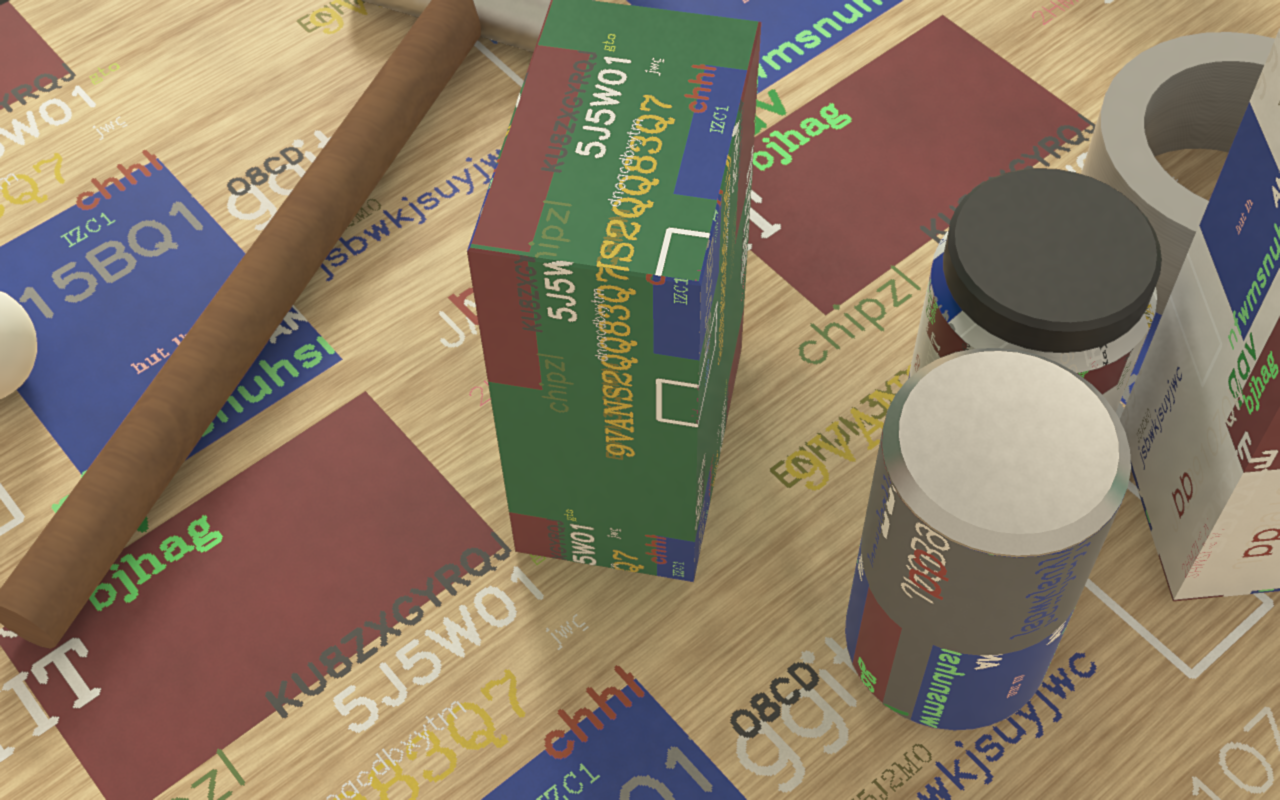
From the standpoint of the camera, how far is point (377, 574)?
0.554m

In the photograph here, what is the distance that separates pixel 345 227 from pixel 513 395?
181 millimetres

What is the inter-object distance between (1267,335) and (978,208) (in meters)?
0.101

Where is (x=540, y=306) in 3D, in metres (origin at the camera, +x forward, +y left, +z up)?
(0.438, 0.027, 0.025)

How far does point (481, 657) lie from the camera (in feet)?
1.759

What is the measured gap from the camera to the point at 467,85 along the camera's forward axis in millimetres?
684

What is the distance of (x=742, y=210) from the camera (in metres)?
0.509

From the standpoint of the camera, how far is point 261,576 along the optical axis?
1.819 ft

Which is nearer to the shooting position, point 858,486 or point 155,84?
point 858,486

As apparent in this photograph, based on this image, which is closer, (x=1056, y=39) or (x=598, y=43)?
(x=598, y=43)

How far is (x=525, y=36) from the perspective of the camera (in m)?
0.677

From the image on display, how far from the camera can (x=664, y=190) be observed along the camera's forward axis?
435 mm

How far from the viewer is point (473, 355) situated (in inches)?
23.82

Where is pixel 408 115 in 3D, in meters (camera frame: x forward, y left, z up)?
(0.649, 0.092, 0.113)

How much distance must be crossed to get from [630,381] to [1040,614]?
131 millimetres

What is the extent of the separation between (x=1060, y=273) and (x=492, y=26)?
0.942ft

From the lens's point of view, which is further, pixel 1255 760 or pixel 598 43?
pixel 1255 760
